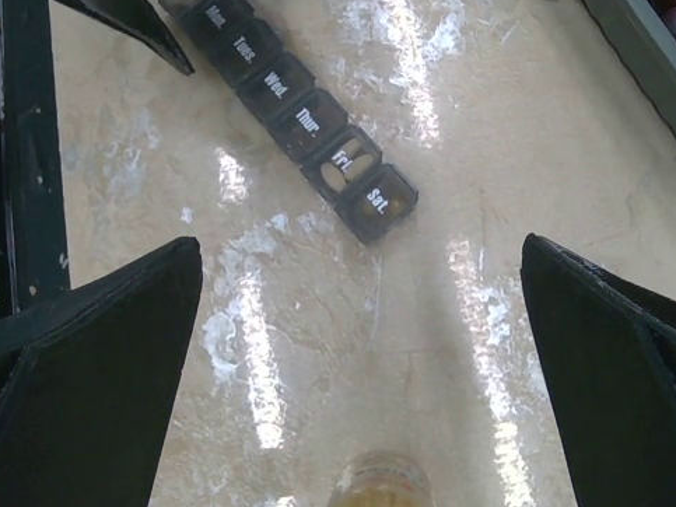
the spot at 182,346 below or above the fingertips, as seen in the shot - below
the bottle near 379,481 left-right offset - 0.8cm to the right
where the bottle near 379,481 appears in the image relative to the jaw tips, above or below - below
